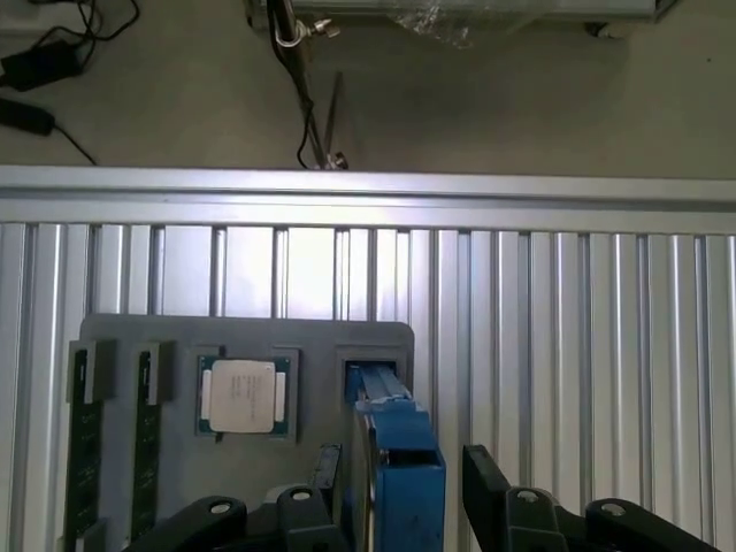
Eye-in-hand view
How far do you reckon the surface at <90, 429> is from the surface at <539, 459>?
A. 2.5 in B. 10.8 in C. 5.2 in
B
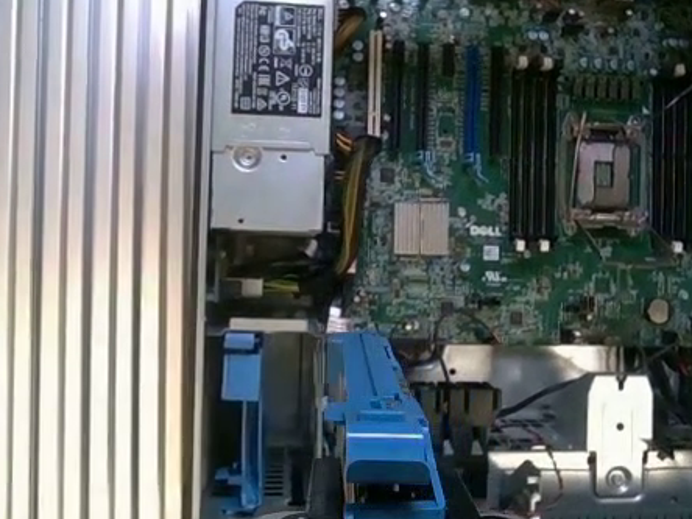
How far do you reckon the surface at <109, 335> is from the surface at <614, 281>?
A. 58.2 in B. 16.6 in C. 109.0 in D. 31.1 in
B
